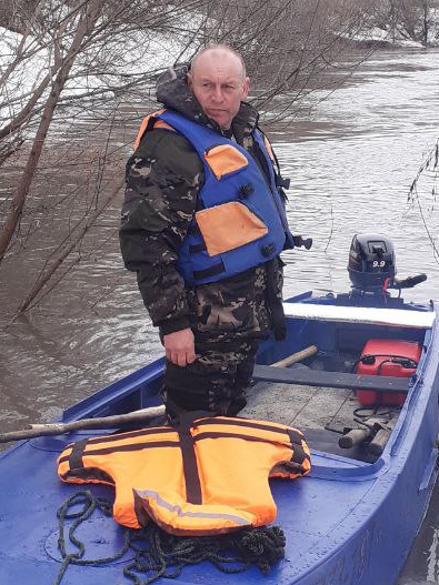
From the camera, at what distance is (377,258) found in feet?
20.4

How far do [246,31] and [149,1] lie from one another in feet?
6.48

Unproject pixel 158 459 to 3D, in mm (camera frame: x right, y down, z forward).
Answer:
(-206, 565, 3318)

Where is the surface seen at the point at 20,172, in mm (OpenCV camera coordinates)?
(-2688, -1629, 13330)

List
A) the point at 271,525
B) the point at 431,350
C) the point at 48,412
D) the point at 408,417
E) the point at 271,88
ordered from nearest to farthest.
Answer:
the point at 271,525, the point at 408,417, the point at 431,350, the point at 48,412, the point at 271,88

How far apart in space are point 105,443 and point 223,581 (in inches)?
30.3

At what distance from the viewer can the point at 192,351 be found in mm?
3474

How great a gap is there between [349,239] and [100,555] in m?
7.44

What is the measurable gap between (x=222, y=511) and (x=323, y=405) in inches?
89.1

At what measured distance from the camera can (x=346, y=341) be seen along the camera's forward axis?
586 centimetres

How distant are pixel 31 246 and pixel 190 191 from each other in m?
7.02

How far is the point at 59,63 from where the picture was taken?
617 centimetres

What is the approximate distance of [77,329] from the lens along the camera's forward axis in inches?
299

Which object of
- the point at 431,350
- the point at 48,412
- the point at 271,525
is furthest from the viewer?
the point at 48,412

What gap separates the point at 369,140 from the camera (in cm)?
1707

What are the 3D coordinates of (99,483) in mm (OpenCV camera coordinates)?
(-417, 667, 3424)

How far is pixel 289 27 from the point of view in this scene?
1047 centimetres

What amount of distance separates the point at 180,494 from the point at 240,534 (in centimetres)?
25

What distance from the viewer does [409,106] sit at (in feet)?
72.8

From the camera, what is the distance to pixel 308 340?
586 centimetres

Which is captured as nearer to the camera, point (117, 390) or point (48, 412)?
point (117, 390)

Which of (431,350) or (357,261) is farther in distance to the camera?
(357,261)

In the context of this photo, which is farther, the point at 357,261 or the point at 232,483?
the point at 357,261
